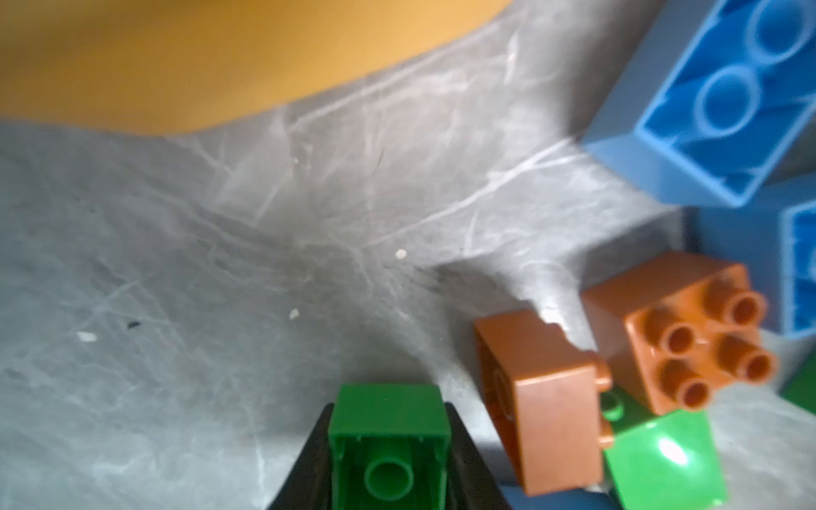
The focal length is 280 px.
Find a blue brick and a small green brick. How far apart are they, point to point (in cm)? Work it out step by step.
Blue brick: pixel (706, 110), depth ≈ 6.8 cm
Small green brick: pixel (389, 427), depth ≈ 7.3 cm
Gap in the image plane ≈ 10.5 cm
Depth gap = 7.3 - 6.8 = 0.5 cm
Straight-line distance = √(gap in the image plane² + depth gap²) = √(10.5² + 0.5²) = 10.5 cm
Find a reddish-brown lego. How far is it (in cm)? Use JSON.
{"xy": [675, 315], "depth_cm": 7.4}
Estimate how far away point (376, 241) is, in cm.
8.9
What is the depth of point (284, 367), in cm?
9.7
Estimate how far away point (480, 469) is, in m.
0.07
